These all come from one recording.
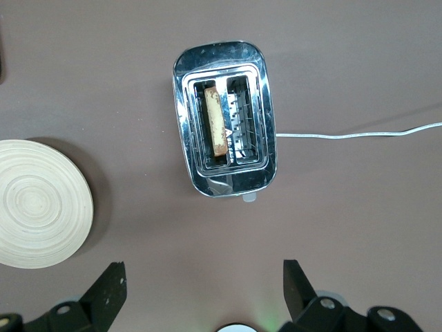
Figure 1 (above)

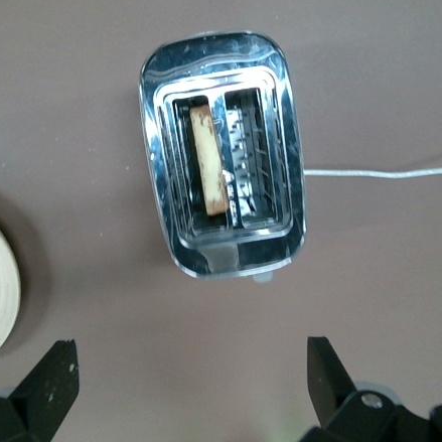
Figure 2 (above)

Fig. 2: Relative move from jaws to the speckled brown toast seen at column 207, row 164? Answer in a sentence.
The three-part move needed to put the fingertips on the speckled brown toast seen at column 207, row 164 is 3 mm right, 71 mm up and 217 mm forward.
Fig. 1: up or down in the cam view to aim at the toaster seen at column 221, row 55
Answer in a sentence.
To face the toaster seen at column 221, row 55 head-on, the arm should shift in its camera frame up.
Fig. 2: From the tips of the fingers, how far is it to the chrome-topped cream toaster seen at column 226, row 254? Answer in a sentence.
Distance from the claw tips to the chrome-topped cream toaster seen at column 226, row 254 is estimated at 247 mm.
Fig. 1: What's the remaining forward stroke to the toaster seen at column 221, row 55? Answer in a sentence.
Looking down the gripper's axis, the fingertips are behind the toaster seen at column 221, row 55 by 270 mm.
